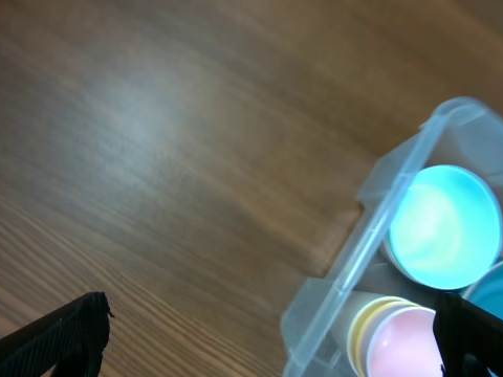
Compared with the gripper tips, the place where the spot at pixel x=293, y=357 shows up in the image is lower.
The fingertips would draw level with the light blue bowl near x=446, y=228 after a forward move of 25 cm.
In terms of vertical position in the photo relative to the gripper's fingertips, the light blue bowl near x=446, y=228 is further up.
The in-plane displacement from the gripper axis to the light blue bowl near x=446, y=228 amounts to 19 cm to the right and 13 cm down.
